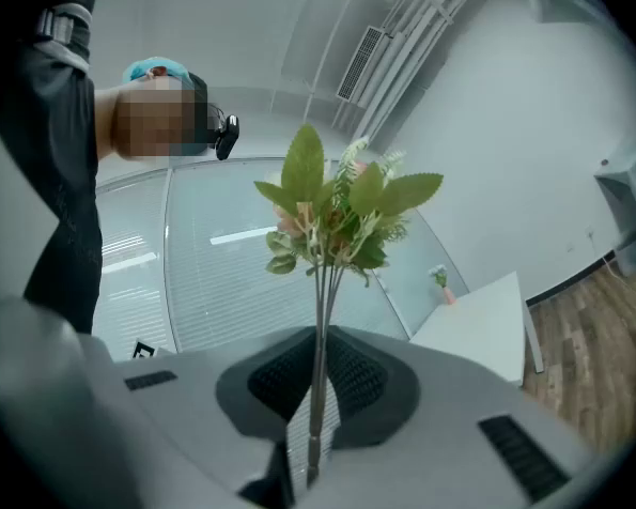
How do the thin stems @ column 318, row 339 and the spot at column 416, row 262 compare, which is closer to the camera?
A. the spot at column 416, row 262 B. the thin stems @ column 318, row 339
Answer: B
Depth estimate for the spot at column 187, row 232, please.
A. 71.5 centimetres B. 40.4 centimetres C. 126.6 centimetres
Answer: A
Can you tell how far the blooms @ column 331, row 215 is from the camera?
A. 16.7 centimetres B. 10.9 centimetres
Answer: B
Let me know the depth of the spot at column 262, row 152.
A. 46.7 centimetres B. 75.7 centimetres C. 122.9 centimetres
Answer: C
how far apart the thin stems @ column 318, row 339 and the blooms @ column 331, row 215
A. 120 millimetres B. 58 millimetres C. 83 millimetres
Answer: C
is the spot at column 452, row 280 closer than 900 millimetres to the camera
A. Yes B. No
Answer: B
